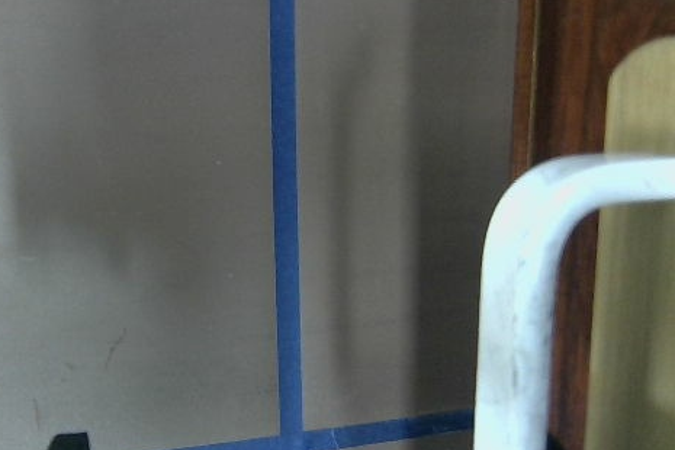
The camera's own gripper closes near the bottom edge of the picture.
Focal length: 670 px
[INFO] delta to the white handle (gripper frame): 51mm to the right, 59mm up, 13mm back
